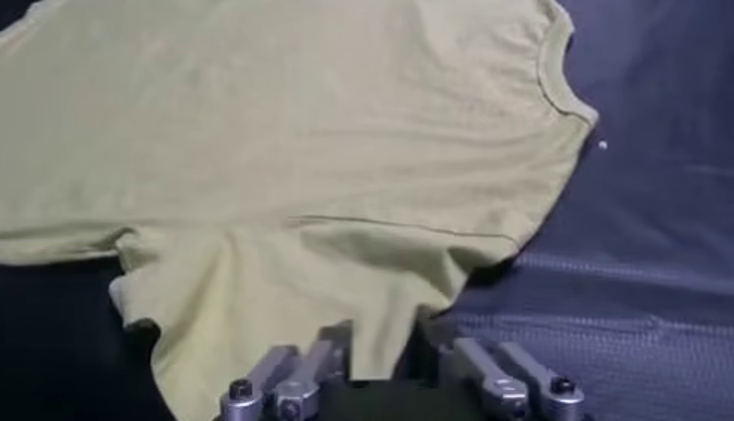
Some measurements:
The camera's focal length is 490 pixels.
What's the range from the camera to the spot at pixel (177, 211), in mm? Estimated at 300 mm.
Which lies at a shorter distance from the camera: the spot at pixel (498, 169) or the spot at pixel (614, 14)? The spot at pixel (498, 169) is nearer the lens.
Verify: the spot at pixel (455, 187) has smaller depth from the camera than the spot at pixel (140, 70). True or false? True
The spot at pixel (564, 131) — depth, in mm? 306 mm.
